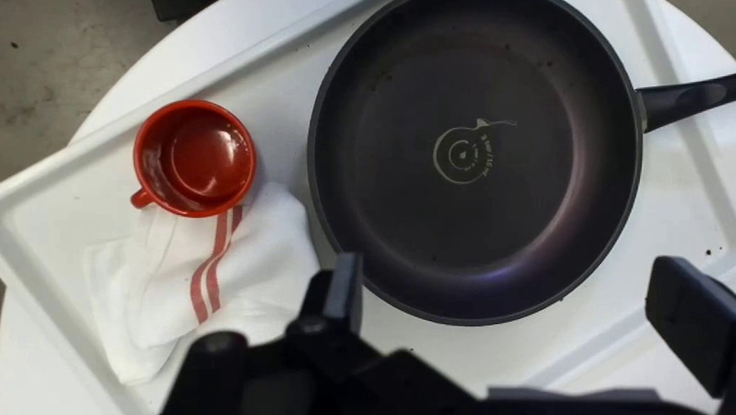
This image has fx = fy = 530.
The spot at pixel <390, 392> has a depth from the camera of 3 in.
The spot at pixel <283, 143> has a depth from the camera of 20 in.
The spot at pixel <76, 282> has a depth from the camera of 20 in.
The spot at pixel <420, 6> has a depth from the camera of 18 in.
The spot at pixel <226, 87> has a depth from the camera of 19 in.
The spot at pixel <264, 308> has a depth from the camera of 20 in.
